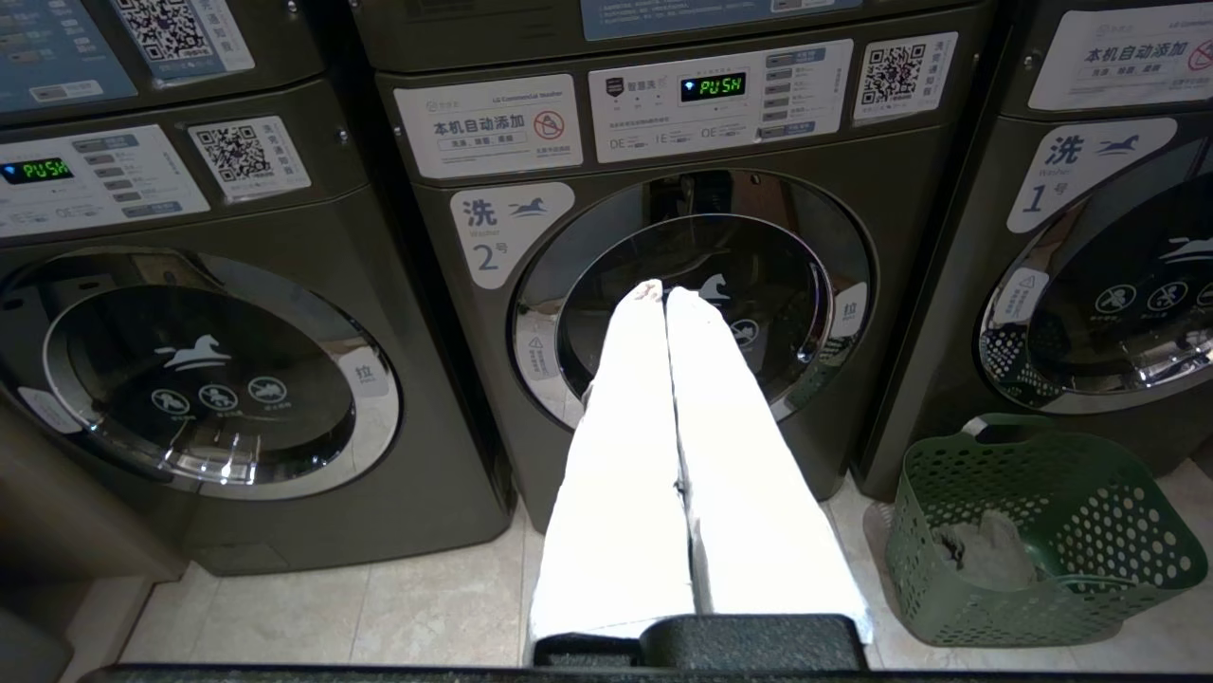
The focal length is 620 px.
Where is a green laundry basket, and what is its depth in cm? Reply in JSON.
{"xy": [1042, 531], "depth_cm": 123.7}
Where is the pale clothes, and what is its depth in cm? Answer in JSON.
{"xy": [985, 555], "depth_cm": 114.5}
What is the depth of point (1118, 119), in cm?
73.0
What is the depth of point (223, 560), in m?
1.299
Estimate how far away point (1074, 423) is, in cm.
113.7
